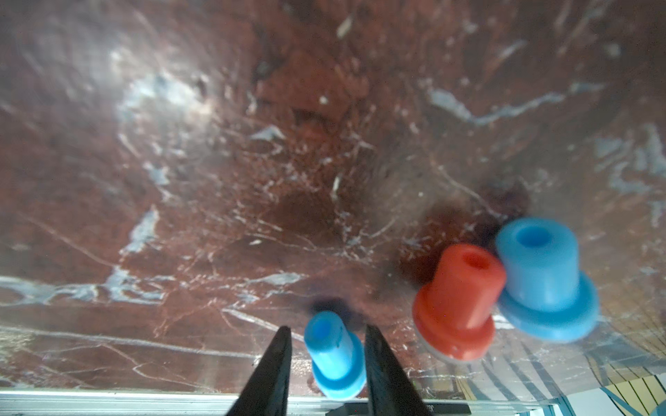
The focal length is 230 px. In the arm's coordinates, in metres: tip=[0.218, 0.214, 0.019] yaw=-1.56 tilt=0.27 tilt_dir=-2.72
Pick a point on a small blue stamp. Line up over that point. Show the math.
Small blue stamp: at (333, 354)
Where the gripper would land: (329, 337)
Error right in the image ≈ 0.002 m
Error up in the image ≈ -0.002 m
Image right, in the arm's axes = (cos(yaw), sin(yaw)) = (cos(-1.56), sin(-1.56)) = (0.011, -1.000)
Image up, in the arm's axes = (-sin(yaw), cos(yaw)) = (1.000, 0.011)
Move = error right · image right + error up · image up = 0.002 · (0.011, -1.000) + (-0.002) · (1.000, 0.011) = (-0.002, -0.002) m
New position = tip + move = (0.218, 0.214) + (-0.002, -0.002) = (0.216, 0.212) m
Distance to move = √((-0.002)² + (-0.002)²) = 0.003 m
Already lined up (within 0.02 m)? 0.003 < 0.02, so yes
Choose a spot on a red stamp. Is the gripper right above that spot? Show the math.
Red stamp: at (458, 302)
Where the gripper would land: (329, 337)
Error right in the image ≈ 0.040 m
Error up in the image ≈ 0.032 m
Image right, in the arm's axes = (cos(yaw), sin(yaw)) = (cos(-1.56), sin(-1.56)) = (0.011, -1.000)
Image up, in the arm's axes = (-sin(yaw), cos(yaw)) = (1.000, 0.011)
Move = error right · image right + error up · image up = 0.040 · (0.011, -1.000) + 0.032 · (1.000, 0.011) = (0.032, -0.040) m
New position = tip + move = (0.218, 0.214) + (0.032, -0.040) = (0.250, 0.174) m
Distance to move = √(0.032² + (-0.040)²) = 0.051 m
Lined up (within 0.02 m)? 0.051 ≥ 0.02, so no
